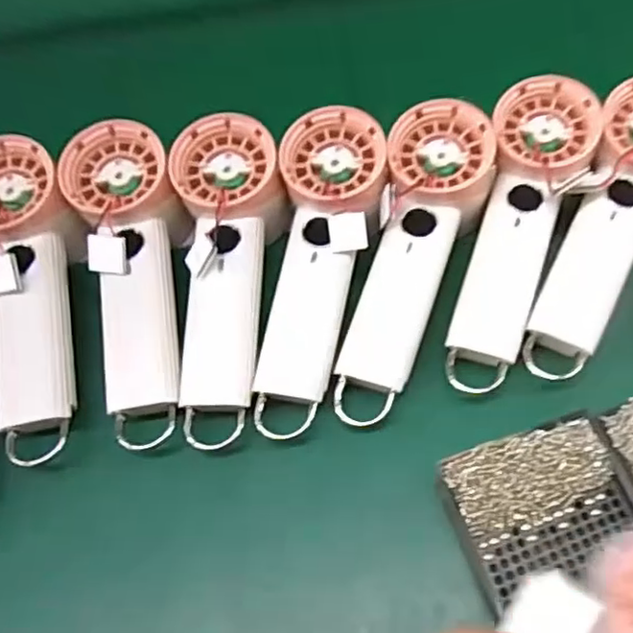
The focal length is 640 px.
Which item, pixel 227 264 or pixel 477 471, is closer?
pixel 477 471

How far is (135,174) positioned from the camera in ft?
1.338

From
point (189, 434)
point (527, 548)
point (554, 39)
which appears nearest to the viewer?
point (527, 548)

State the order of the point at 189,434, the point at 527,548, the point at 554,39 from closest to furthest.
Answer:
the point at 527,548
the point at 189,434
the point at 554,39

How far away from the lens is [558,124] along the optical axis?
38.0 cm

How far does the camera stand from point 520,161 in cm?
37.1

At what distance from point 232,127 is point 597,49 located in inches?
21.89

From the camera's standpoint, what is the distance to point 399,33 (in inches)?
30.23

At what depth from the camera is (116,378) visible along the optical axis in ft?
1.219

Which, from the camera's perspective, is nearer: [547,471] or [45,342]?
[547,471]

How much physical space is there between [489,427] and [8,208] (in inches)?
12.37

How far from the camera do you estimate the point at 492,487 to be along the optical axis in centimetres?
30.8

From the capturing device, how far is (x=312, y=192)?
377 millimetres

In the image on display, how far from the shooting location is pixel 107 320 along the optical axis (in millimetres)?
384

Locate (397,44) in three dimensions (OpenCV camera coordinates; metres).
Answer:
(0.098, -0.320, 0.773)

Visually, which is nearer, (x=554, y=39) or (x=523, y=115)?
(x=523, y=115)

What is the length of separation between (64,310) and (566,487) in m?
0.304

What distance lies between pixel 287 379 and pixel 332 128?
0.156 m

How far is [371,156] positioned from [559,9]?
517 mm

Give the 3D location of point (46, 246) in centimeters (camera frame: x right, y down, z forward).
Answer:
(-16.1, -4.1, 40.6)

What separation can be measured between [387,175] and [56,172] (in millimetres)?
198

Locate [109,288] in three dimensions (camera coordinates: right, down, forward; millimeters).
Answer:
(-120, -15, 389)

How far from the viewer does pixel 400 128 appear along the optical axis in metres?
0.388
